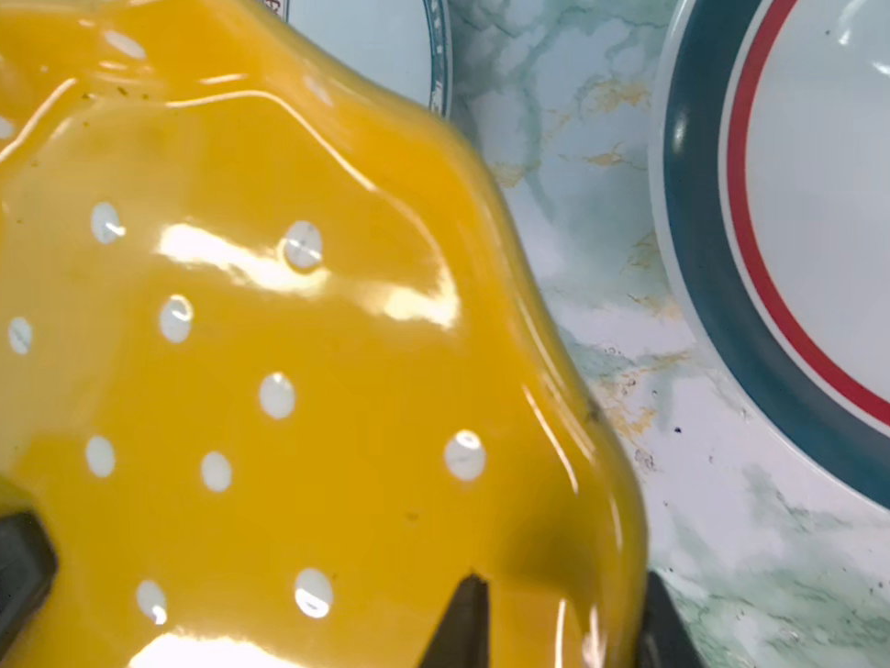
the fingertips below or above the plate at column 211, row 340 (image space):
below
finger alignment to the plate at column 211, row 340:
left 6.7cm; up 1.8cm
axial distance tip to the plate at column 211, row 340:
4.2cm
